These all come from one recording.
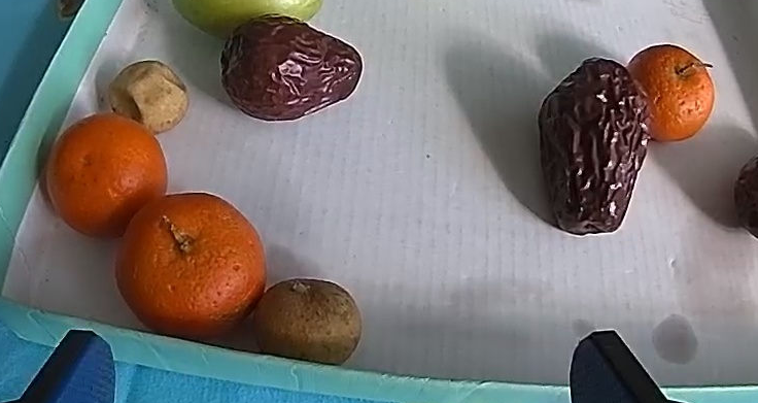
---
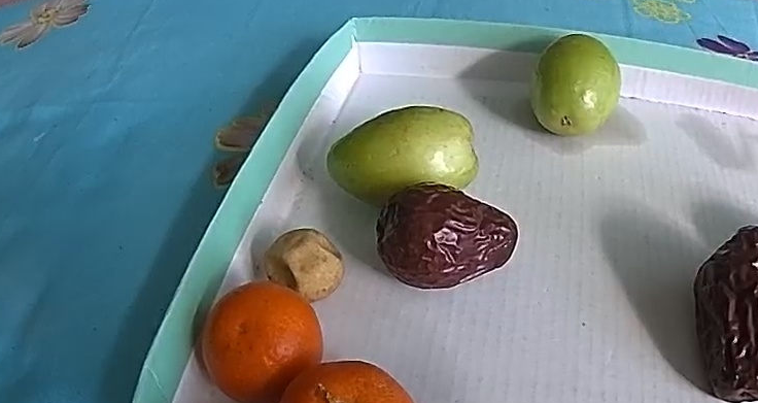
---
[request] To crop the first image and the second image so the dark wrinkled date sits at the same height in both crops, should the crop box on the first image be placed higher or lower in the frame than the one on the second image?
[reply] higher
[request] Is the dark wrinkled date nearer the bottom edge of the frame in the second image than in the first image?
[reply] yes
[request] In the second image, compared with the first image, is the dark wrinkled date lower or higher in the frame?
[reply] lower
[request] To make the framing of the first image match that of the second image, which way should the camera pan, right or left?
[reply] left
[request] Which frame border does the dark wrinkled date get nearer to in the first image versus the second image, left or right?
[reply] left
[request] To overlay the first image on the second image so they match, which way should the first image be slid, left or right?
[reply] right
